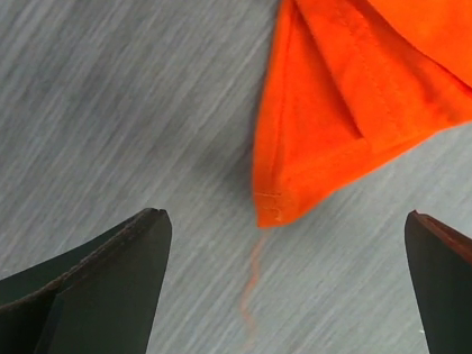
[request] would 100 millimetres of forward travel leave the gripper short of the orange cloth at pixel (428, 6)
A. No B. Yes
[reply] A
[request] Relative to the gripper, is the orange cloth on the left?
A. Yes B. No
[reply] B
